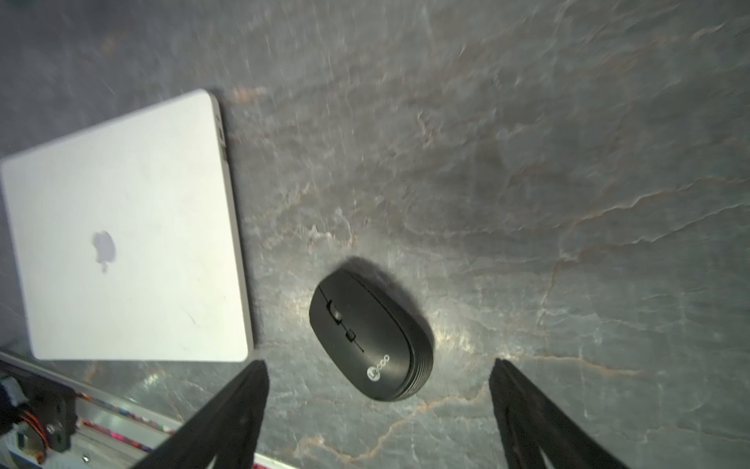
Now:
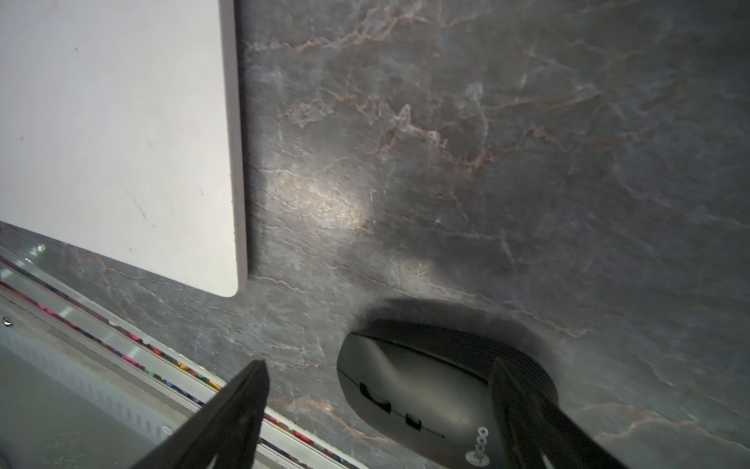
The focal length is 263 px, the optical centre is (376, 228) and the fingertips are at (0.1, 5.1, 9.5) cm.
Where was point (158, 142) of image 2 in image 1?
[202, 277]
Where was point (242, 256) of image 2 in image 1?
[248, 329]
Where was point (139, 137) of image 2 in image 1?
[191, 278]
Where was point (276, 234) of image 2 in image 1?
[267, 311]
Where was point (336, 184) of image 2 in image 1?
[292, 272]
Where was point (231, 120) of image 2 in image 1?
[236, 253]
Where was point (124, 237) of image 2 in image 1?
[182, 341]
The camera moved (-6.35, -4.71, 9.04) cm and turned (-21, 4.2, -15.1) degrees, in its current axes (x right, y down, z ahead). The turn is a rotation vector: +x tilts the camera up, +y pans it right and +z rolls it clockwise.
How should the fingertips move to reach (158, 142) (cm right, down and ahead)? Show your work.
Match in image 1: (202, 277)
Lens distortion: small, but non-square pixels can throw off triangulation
Depth by eye: about 11.8 cm
Right of the camera: about -9.8 cm
Down from the camera: about -3.6 cm
Offset = (right, down, depth) - fingertips = (-9.8, -3.6, 11.8) - (0.1, 5.1, 9.5) = (-9.9, -8.7, 2.3) cm
If I closed now, would that point be between the fingertips? no
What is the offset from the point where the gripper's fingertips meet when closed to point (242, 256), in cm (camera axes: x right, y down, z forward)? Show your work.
Match in image 1: (248, 329)
Lens distortion: small, but non-square pixels can throw off triangulation
Depth by eye: about 13.0 cm
Right of the camera = (x - centre x) * depth / focal length = (242 - 376) * 13.0 / 263 = -6.6 cm
Down from the camera = (y - centre y) * depth / focal length = (256 - 228) * 13.0 / 263 = 1.4 cm
Offset = (right, down, depth) - fingertips = (-6.6, 1.4, 13.0) - (0.1, 5.1, 9.5) = (-6.7, -3.7, 3.5) cm
If I closed now, would that point be between the fingertips? no
